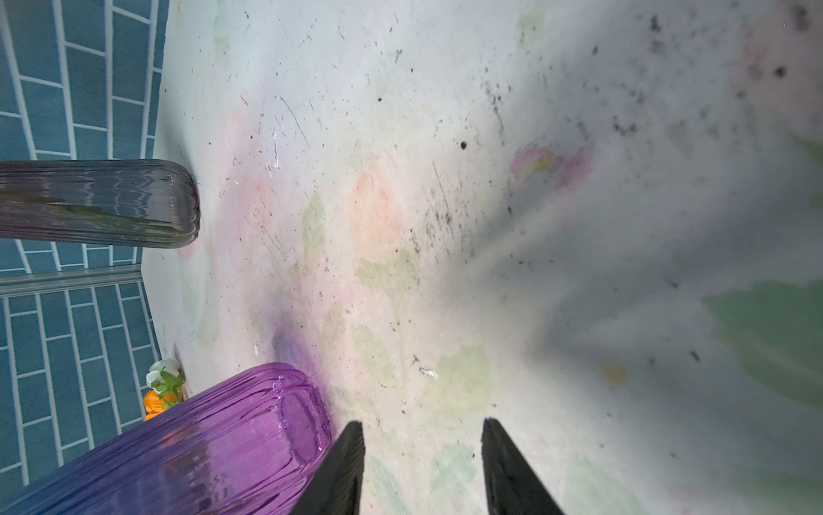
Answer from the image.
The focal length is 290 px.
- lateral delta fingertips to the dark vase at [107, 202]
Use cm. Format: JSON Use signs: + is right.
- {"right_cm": -34.9}
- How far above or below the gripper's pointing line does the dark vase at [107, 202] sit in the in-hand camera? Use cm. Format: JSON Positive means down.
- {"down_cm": -0.2}
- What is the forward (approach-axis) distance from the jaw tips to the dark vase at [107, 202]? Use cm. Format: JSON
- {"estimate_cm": 25.6}
